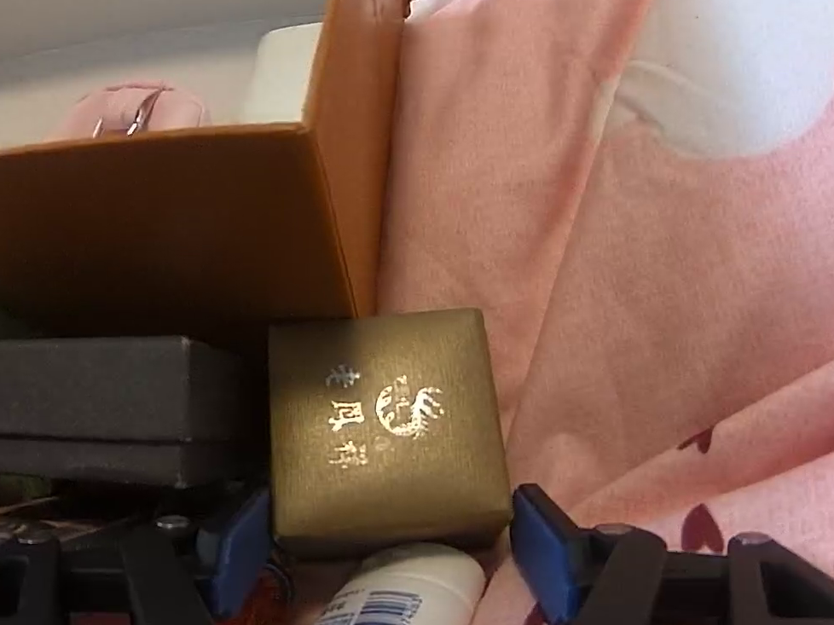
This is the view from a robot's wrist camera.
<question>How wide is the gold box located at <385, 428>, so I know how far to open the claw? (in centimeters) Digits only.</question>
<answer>5.6</answer>
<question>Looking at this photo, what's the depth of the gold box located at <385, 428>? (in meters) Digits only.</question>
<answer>0.154</answer>
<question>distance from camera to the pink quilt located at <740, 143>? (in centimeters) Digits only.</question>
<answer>14.7</answer>
